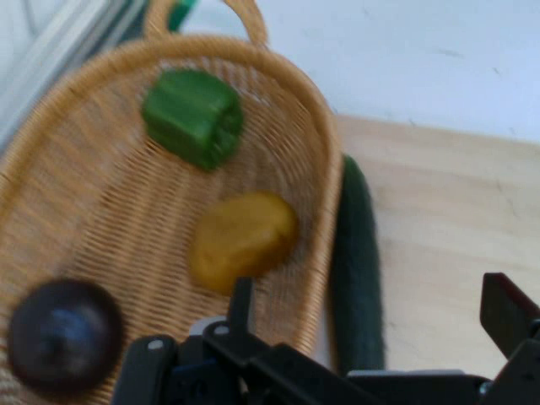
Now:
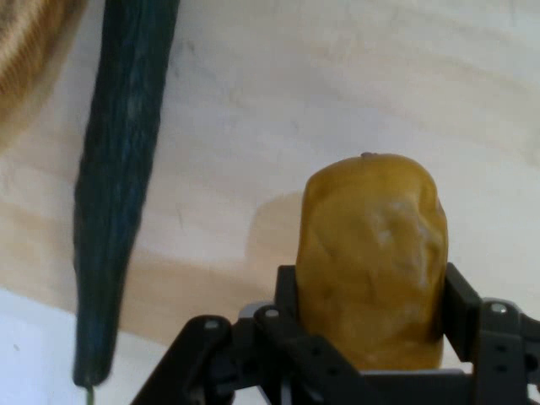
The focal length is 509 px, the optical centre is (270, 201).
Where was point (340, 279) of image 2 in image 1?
out of view
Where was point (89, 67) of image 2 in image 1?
[319, 351]
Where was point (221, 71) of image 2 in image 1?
[424, 344]
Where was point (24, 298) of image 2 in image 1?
out of view
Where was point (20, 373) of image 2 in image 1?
out of view
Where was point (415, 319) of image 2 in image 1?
out of view
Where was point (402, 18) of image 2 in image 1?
out of view
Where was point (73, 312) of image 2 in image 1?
out of view
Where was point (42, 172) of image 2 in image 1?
out of view
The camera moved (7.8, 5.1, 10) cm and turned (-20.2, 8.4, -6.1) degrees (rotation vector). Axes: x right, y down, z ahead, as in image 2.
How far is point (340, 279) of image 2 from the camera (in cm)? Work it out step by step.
In image 1: out of view, so can't triangulate
Depth ≈ 15.7 cm
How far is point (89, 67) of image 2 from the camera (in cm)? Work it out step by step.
In image 1: (319, 351)
Lens distortion: small
Corrected for the turn = (319, 351) rotated by (20.2, -8.4, 6.1) degrees = (237, 168)
Shift in x = 237 − 89 = 148 px
Pixels from centre = 237 − 270 = -33 px
Depth = (focal length × move right − pixels from centre × move ahead) ÷ shift = (509 × 7.8 − (-33) × 10) ÷ 148 = (3970.2 − (-330)) ÷ 148 = 4300.2 ÷ 148 = 29.1 cm
